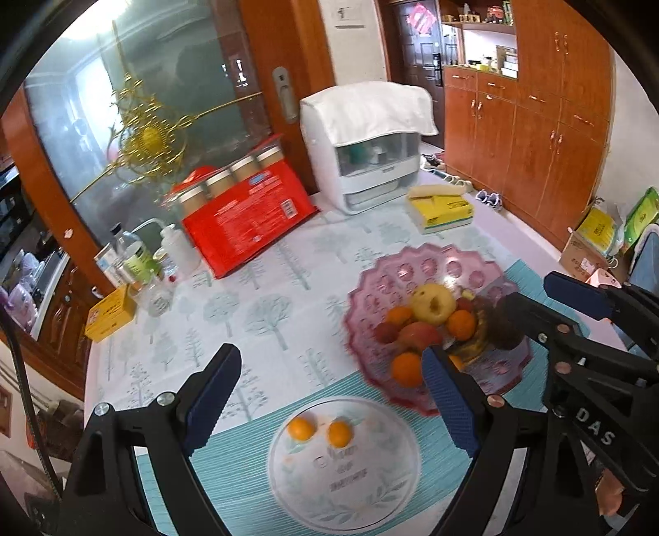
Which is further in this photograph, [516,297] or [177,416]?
[516,297]

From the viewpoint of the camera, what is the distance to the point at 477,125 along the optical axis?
1454mm

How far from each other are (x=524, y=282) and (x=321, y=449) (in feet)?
1.51

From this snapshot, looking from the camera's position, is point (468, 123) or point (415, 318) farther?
point (468, 123)

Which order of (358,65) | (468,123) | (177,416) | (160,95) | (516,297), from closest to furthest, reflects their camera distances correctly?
(177,416), (516,297), (160,95), (358,65), (468,123)

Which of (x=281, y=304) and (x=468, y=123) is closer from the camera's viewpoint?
(x=281, y=304)

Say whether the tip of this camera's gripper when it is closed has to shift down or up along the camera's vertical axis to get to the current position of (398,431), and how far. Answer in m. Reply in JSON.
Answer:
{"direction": "down", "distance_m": 0.165}

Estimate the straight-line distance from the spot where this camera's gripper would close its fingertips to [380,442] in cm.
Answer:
24.1

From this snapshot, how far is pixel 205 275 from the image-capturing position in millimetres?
554

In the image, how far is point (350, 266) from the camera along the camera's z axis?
49.1 centimetres

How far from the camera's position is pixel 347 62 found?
1.561 feet

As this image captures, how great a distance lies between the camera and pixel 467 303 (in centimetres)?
34.4

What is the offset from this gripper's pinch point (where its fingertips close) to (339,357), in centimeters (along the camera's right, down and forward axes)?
(1.7, 8.3, 24.2)

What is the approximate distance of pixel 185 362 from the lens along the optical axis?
0.40 meters

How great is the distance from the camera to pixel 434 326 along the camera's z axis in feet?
1.12

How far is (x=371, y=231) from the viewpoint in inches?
21.61

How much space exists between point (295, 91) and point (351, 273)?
0.48 meters

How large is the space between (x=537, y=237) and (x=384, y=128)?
170.7 centimetres

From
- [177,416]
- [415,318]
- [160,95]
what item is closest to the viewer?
[177,416]

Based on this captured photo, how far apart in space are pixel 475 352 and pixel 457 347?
0.03 meters

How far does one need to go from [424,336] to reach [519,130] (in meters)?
1.83

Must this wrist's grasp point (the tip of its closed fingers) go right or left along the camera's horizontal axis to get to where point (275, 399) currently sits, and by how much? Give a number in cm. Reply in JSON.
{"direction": "left", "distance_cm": 7.7}

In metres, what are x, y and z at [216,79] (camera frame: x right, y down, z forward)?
(-0.269, -0.485, 0.427)

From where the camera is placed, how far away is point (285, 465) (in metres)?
0.27

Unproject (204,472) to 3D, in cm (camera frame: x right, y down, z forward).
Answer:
(-18.6, 29.0, 26.5)

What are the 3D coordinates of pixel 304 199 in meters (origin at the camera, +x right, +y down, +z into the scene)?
(-0.054, -0.190, 0.579)

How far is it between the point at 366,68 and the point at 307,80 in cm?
17.2
